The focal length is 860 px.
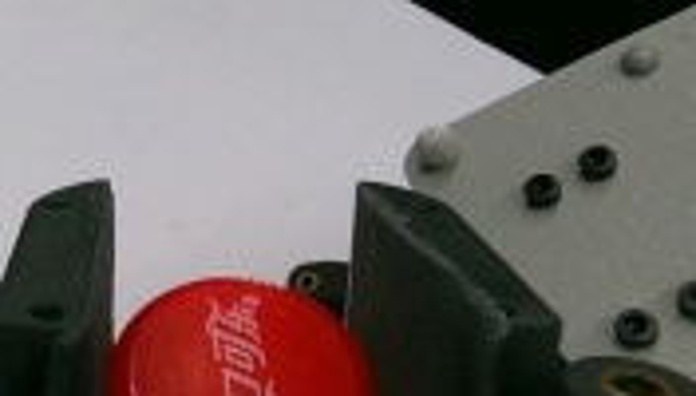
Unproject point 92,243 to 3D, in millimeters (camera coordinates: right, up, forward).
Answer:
(-28, -5, 92)

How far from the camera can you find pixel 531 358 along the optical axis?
8.3 cm

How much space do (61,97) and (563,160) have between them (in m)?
0.331

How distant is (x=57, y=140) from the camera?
40.4cm

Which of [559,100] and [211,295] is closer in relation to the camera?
[211,295]

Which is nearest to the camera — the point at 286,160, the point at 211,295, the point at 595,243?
the point at 211,295

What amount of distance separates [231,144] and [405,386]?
0.347m

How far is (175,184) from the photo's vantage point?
0.406m

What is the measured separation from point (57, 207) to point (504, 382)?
0.055 metres

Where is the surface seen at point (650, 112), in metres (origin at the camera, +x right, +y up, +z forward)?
(0.047, 0.013, 0.151)

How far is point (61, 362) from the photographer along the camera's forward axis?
75 millimetres

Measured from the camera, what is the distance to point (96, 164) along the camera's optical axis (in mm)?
401

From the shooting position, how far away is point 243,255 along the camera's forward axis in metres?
0.390

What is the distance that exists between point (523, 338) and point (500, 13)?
3.018 ft

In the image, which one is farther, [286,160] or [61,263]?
[286,160]

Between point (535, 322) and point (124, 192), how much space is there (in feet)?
1.102

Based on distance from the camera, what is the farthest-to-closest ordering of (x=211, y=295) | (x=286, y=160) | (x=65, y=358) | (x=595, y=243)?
(x=286, y=160) > (x=595, y=243) > (x=211, y=295) > (x=65, y=358)

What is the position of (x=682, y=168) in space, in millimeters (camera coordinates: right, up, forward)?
(50, 4, 145)

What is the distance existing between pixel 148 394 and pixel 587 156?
0.280 feet

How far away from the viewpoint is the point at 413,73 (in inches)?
20.20

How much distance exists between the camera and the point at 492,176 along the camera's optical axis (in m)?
0.149

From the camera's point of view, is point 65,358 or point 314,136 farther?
point 314,136

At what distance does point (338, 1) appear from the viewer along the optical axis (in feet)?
1.779
